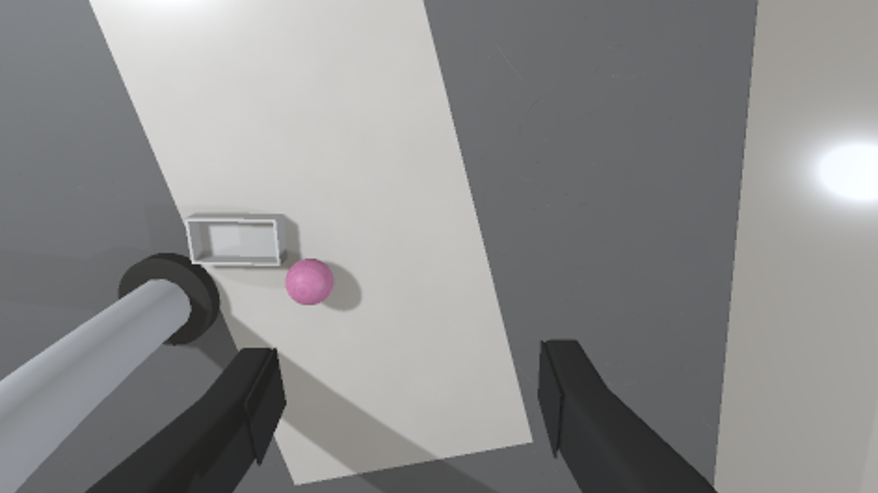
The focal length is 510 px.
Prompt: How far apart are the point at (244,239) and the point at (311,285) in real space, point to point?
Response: 87 millimeters

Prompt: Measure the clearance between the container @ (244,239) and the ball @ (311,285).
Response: 9 millimeters

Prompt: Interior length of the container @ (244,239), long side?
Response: 77 millimeters

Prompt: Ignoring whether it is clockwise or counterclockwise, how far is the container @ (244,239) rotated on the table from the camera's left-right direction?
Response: 0°

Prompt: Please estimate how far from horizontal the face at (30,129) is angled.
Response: 0°

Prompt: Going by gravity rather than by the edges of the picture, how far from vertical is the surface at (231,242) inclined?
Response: 90°

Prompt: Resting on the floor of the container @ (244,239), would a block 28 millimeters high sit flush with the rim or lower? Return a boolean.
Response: False

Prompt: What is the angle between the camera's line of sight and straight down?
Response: 18°

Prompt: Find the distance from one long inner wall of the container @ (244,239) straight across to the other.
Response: 38 millimeters

